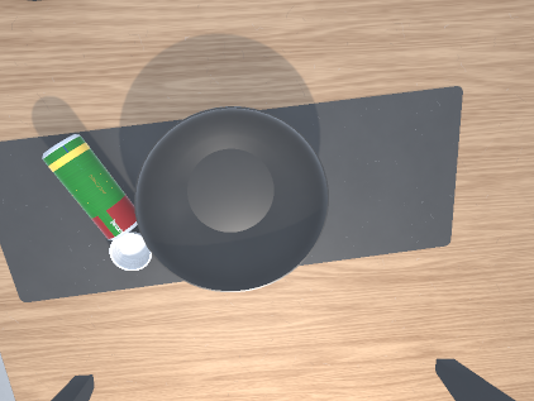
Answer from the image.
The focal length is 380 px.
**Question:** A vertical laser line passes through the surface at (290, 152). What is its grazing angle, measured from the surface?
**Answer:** about 49°

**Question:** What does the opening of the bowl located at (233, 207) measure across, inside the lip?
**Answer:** about 23 centimetres

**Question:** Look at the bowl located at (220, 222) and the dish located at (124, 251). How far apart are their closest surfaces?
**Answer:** about 3 centimetres

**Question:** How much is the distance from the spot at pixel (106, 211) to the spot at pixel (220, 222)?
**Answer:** about 15 centimetres

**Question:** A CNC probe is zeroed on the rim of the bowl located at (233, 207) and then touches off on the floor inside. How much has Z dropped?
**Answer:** about 7 centimetres

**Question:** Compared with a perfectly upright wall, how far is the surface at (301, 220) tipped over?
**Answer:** about 43°

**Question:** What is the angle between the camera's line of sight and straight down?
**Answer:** about 19°

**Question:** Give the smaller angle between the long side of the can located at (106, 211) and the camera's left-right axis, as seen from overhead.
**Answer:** about 60°

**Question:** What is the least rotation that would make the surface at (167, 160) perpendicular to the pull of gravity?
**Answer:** about 41°

